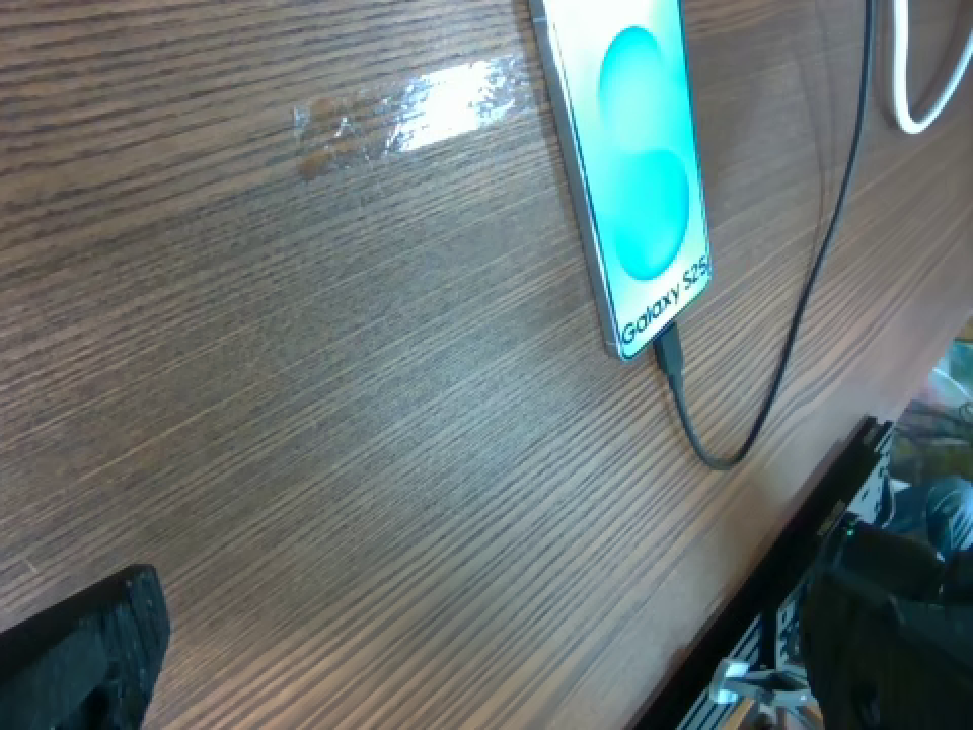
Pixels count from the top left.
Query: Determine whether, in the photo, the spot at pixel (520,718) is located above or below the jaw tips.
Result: below
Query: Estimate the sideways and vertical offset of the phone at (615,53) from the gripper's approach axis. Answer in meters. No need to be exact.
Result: right 0.04 meters and up 0.07 meters
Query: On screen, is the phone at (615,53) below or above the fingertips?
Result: above
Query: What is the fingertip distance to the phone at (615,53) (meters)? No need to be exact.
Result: about 0.19 meters
